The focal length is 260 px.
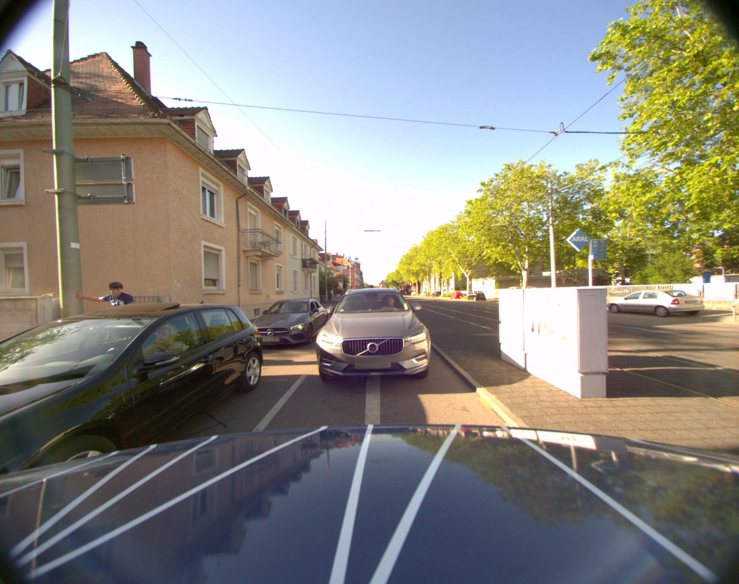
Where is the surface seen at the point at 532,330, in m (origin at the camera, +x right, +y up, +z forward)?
(2.56, -0.56, 4.12)

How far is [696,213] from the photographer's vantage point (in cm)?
1537

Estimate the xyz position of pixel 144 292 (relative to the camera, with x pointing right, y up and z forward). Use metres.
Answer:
(-8.09, 0.09, 9.26)

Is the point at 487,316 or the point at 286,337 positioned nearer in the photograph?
the point at 286,337

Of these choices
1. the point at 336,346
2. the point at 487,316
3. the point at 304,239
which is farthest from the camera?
the point at 304,239

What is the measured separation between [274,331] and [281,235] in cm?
1538

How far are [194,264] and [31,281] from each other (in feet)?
16.9

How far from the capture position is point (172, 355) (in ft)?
9.96

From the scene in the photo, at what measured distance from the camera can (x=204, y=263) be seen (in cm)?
1155

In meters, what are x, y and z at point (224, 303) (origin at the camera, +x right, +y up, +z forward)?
(-7.15, -0.42, 12.63)

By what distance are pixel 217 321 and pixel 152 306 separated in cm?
768

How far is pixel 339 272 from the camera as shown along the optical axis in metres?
71.3

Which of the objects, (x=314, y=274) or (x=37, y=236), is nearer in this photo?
(x=37, y=236)

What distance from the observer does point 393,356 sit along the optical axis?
3770 millimetres

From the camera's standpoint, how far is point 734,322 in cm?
1132

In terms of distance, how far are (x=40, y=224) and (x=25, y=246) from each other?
3.05 ft

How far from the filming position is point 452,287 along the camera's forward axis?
7080 cm

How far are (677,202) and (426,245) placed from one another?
45.1m

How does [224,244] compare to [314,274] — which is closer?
[224,244]

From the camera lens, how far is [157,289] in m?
9.25

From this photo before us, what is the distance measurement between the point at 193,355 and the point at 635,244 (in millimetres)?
58404

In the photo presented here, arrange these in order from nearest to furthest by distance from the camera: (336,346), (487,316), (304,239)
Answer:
(336,346)
(487,316)
(304,239)

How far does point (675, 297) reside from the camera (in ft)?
44.0
